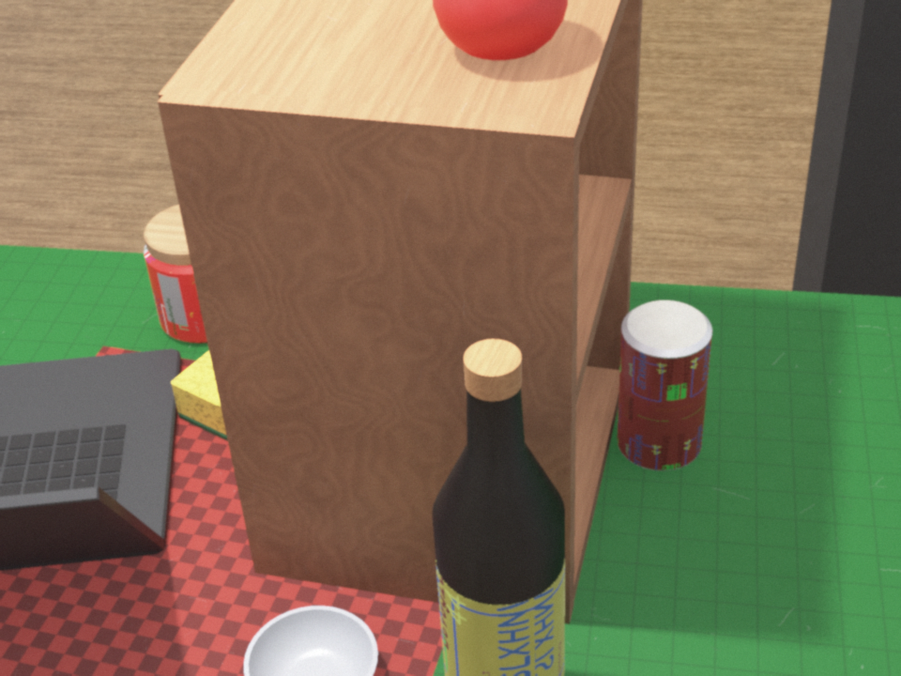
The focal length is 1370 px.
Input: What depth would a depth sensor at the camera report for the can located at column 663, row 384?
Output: ~1003 millimetres
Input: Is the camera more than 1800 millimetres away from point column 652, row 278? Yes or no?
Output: yes
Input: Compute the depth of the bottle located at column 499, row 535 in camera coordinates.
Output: ~750 millimetres
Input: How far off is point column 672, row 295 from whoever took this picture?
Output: ~1235 millimetres
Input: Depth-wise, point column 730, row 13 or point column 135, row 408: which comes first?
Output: point column 135, row 408
